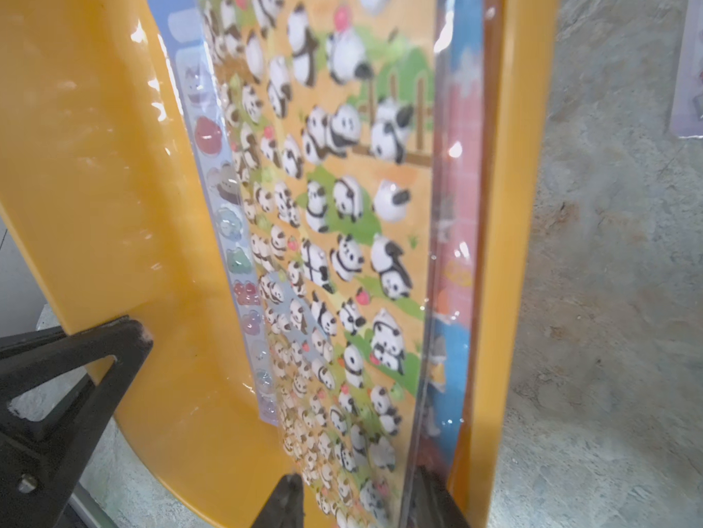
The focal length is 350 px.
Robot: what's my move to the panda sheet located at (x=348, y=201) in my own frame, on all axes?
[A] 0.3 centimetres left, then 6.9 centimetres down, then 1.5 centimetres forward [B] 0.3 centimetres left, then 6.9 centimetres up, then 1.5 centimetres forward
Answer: B
